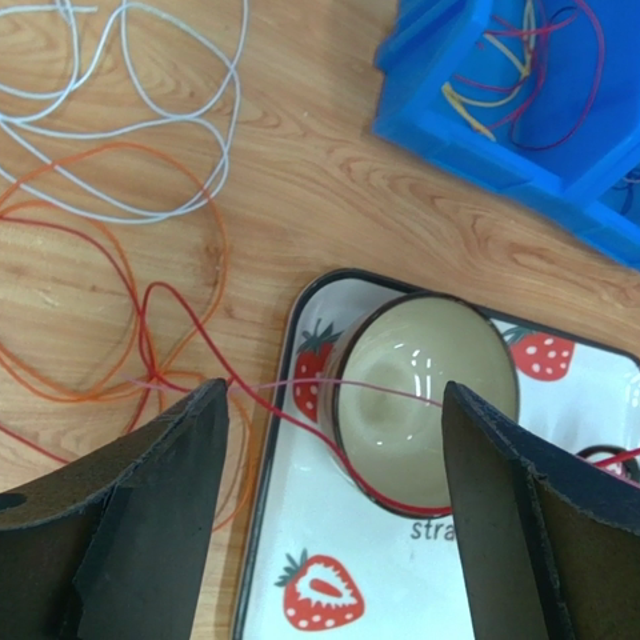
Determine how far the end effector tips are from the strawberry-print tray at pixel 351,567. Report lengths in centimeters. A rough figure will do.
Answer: 26 cm
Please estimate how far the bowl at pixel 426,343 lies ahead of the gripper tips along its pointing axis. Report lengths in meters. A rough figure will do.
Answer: 0.14 m
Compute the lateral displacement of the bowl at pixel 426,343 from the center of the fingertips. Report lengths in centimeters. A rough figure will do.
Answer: 6 cm right
